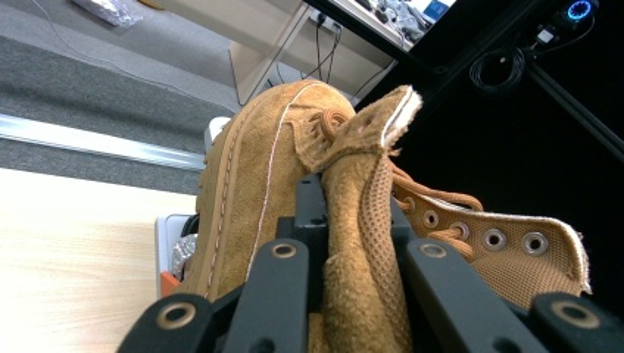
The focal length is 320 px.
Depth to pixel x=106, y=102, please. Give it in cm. About 122.9 centimeters
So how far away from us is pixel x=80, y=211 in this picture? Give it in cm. About 33.9 centimeters
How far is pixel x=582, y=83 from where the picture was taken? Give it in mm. About 958 millimeters
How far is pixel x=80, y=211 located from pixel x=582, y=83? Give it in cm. About 127.3 centimeters
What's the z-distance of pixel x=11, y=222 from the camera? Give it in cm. About 29.8 centimeters
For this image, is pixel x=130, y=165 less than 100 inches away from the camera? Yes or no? Yes
